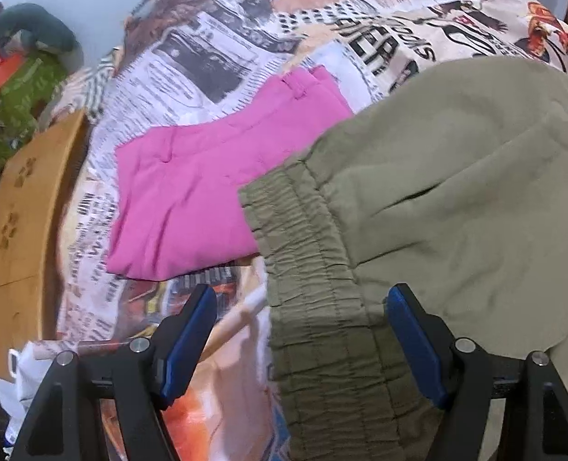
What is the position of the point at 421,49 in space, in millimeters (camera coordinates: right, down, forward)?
(116, -155, 185)

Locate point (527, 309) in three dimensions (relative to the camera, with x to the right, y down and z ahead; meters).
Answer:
(0.108, 0.038, 0.089)

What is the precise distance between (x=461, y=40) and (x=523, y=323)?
0.26 meters

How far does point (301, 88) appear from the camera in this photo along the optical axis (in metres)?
0.24

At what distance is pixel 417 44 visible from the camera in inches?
7.54

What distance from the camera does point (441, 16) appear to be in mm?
270

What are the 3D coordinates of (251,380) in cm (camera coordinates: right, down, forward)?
(-2.2, 9.9, 16.7)

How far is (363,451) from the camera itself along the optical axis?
0.09 m

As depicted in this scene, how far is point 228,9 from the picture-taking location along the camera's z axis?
339 mm

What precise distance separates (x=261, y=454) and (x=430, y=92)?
25.9 cm

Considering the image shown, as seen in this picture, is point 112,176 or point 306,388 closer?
point 306,388

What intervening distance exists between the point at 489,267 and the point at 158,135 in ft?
1.04

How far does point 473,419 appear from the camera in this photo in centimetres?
4.2

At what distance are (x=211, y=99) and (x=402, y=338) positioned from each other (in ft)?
1.09

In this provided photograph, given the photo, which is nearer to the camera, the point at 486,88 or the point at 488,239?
the point at 488,239

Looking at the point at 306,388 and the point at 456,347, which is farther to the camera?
the point at 306,388

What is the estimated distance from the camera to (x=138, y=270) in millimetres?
217

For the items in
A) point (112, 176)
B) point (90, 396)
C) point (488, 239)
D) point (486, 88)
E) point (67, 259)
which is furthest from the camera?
point (112, 176)

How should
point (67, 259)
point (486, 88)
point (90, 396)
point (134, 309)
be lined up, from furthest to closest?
point (67, 259) > point (134, 309) > point (486, 88) > point (90, 396)

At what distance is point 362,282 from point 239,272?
0.12 m

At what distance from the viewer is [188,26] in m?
0.34

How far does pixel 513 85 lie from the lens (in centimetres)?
14.1

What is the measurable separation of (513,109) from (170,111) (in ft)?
1.15
